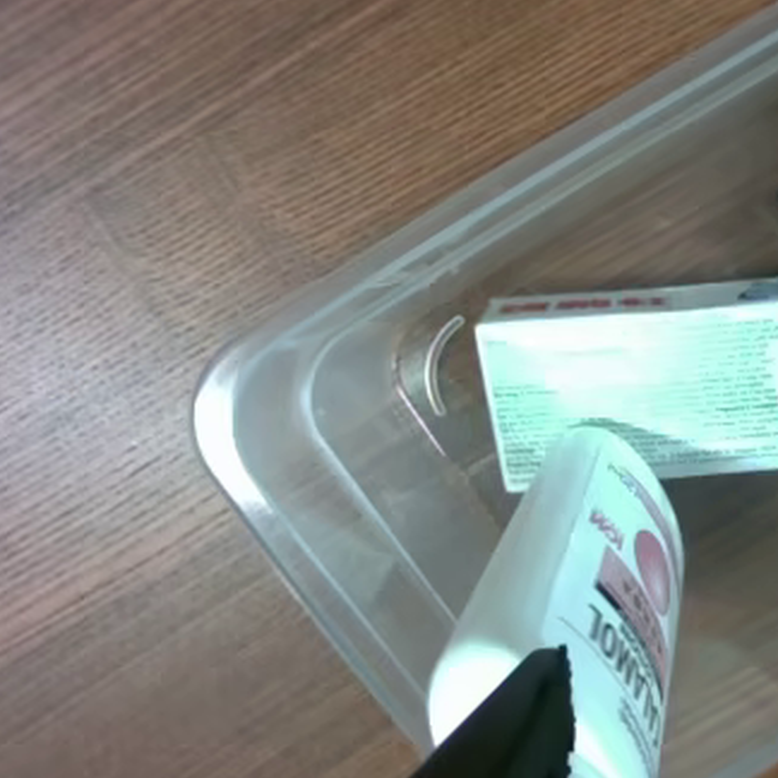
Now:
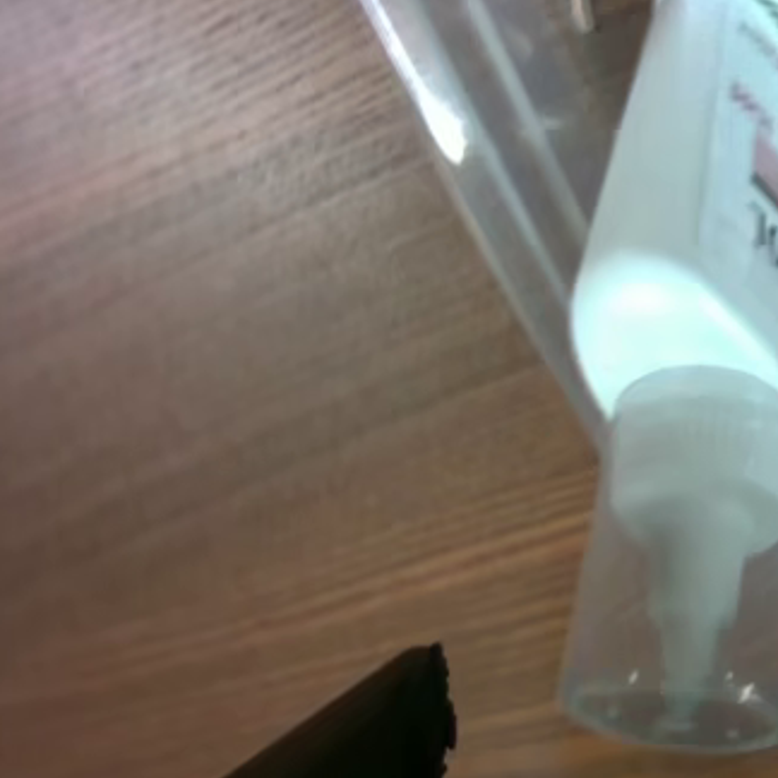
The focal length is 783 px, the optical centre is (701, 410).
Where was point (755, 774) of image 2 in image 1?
out of view
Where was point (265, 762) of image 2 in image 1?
on the gripper
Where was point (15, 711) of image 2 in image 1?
out of view
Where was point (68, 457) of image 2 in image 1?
out of view
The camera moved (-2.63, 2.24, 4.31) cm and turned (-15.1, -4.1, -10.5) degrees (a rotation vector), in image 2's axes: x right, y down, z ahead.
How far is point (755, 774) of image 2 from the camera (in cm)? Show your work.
Match in image 1: out of view, so can't triangulate
Estimated depth ≈ 31.9 cm
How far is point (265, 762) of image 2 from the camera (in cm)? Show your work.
Match in image 1: it moves with the camera, so can't triangulate
Estimated depth ≈ 6.6 cm
